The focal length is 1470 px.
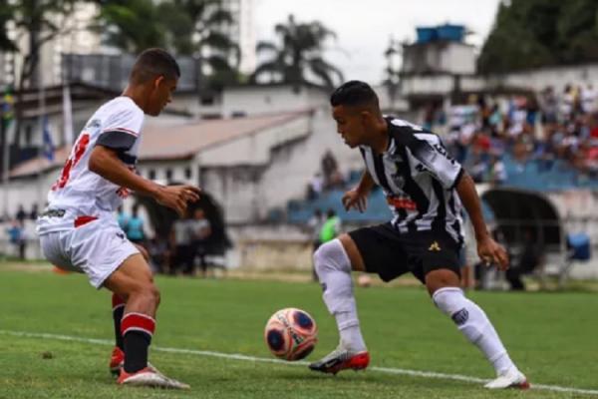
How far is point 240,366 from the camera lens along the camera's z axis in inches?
431

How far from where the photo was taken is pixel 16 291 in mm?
23922

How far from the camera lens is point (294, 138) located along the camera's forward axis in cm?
5541

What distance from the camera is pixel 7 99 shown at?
57.8 m

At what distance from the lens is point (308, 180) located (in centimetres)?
5266

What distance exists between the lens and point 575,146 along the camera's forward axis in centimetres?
4050

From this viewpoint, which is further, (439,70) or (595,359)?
(439,70)

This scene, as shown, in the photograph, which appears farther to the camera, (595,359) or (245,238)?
(245,238)

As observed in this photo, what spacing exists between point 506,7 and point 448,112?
101 ft

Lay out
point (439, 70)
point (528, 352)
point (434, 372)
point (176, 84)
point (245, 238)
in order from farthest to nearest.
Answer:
point (439, 70) → point (245, 238) → point (528, 352) → point (434, 372) → point (176, 84)

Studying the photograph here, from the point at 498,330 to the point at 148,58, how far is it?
917 cm

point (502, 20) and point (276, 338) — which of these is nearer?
point (276, 338)

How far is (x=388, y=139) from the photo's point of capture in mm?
9797

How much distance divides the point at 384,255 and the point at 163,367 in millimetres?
1815

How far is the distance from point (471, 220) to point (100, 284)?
246 centimetres

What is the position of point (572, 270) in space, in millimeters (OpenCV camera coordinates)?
(7010, 1826, 37562)

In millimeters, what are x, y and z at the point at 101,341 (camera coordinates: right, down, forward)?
(-1769, 1270, 13109)

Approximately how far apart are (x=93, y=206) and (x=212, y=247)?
3486 cm

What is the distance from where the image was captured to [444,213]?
991 centimetres

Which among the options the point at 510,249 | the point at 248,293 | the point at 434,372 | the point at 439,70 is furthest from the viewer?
the point at 439,70

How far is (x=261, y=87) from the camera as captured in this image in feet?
225

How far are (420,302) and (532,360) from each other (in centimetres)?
1096

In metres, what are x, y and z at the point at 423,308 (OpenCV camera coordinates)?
(1.86, 1.64, 21.97)
